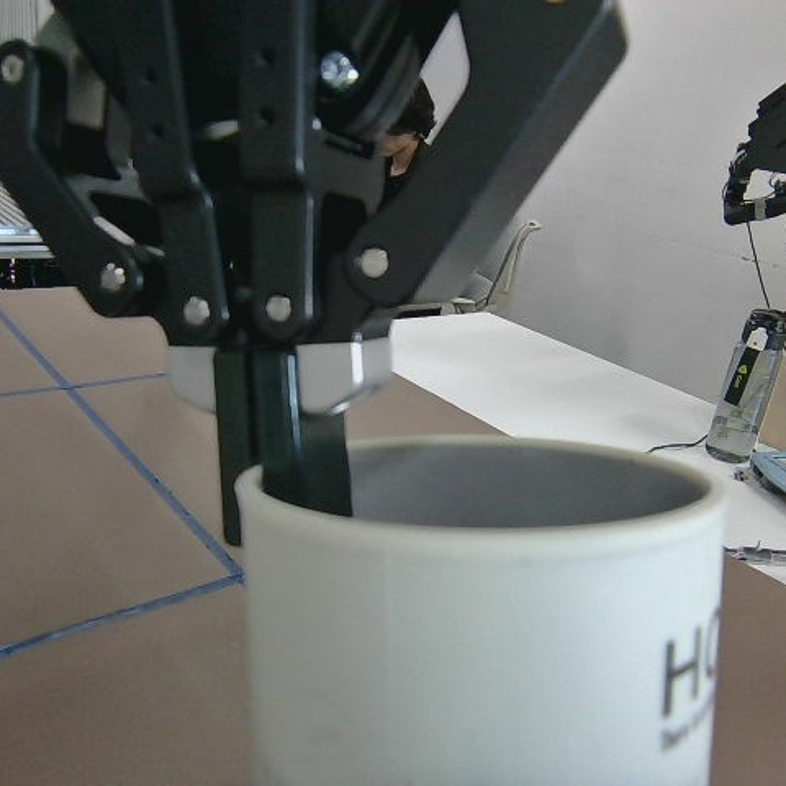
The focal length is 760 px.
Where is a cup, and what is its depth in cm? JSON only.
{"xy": [505, 623], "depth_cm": 12.0}
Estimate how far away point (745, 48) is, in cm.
242.6
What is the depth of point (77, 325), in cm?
104.3
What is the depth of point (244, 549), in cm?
14.7
